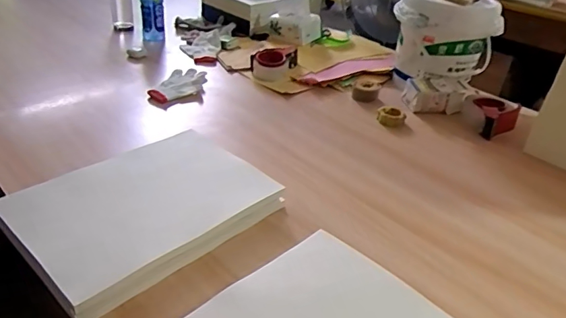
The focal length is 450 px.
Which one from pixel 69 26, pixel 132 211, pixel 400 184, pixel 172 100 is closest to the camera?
pixel 132 211

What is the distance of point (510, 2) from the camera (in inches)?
92.75

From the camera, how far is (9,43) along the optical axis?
4.709ft

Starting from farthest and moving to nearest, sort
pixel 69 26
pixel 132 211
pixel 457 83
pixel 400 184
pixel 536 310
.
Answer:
pixel 69 26, pixel 457 83, pixel 400 184, pixel 132 211, pixel 536 310

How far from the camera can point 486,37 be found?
1160mm

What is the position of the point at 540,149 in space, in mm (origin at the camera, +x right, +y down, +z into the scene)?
(574, -22, 1007)

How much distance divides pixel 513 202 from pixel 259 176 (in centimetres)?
48.1

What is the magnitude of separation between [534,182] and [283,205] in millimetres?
536

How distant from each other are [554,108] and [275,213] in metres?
0.657

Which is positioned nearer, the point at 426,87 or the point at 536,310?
the point at 536,310

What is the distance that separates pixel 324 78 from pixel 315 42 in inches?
9.09

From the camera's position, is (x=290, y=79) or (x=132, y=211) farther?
(x=290, y=79)

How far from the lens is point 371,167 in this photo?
915mm

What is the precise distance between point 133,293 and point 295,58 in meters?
0.862

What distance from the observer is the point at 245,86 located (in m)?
1.188

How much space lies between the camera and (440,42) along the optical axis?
44.83 inches

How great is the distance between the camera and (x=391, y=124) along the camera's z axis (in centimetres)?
107.7

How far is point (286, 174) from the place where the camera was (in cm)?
86.6

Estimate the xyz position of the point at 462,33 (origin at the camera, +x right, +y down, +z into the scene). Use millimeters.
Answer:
(445, -311, 1120)

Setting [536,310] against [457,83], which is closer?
[536,310]

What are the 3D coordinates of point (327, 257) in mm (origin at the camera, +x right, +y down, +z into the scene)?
(52, 115, 525)

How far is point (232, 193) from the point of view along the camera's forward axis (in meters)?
0.773

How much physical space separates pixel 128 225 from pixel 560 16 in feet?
8.046
